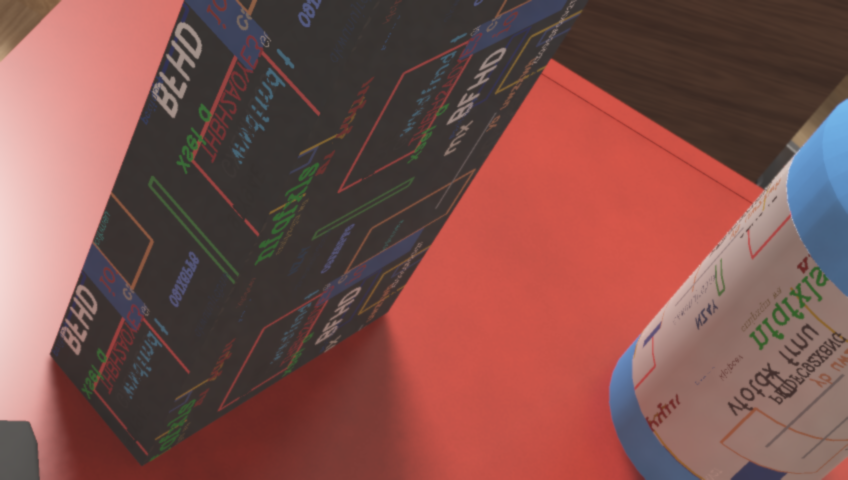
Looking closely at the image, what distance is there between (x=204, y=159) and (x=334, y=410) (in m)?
0.123

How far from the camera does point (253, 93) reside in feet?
1.053

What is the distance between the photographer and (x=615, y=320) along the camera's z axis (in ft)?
1.653

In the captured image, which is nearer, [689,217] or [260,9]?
[260,9]

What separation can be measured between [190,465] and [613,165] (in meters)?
0.195

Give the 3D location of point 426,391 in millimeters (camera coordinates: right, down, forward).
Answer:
(1, 43, 460)

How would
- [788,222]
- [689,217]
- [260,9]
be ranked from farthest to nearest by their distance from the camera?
[689,217]
[788,222]
[260,9]

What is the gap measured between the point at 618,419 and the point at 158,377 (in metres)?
0.150

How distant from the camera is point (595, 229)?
52.4cm

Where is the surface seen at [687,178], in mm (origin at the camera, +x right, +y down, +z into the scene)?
(89, -21, 555)

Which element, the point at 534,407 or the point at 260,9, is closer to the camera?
the point at 260,9

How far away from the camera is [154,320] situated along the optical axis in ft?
1.245

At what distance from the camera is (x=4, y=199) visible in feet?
1.460

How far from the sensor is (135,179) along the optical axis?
0.361 metres

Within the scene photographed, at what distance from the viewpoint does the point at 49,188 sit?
0.453 m

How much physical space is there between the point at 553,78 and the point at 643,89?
2.033 feet

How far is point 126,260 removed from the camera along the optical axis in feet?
1.238

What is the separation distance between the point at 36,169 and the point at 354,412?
4.38 inches

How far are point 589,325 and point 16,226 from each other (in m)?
0.173

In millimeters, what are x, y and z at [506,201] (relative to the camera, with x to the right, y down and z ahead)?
(26, -12, 516)

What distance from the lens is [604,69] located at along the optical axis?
115.1 centimetres

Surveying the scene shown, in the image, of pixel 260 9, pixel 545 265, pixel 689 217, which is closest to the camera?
pixel 260 9
